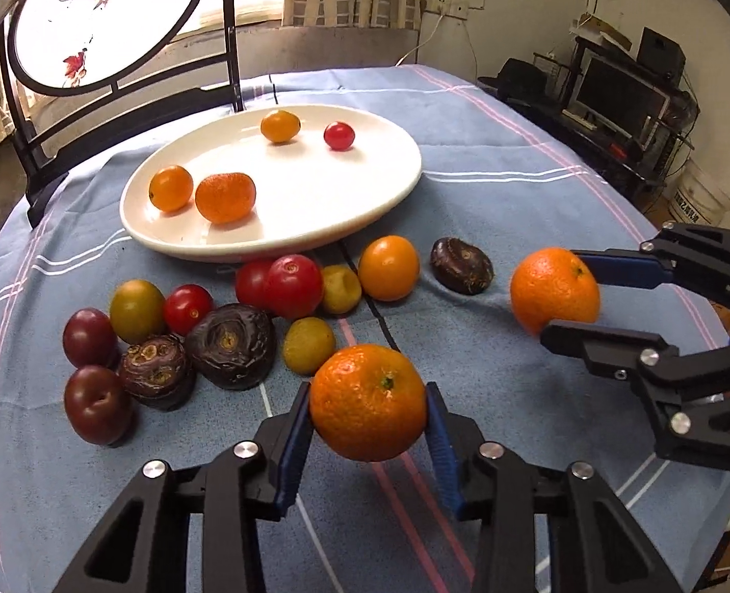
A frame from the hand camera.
Operator: i need the depth for point (421, 328)
Robot: About 173 mm.
Operator: i need the depth for the cherry tomato at (339, 135)
Robot: About 274 mm.
Operator: i need the depth for the mandarin at (367, 401)
Robot: About 94 mm.
Operator: i need the depth for the white oval plate at (383, 203)
Robot: About 182 mm.
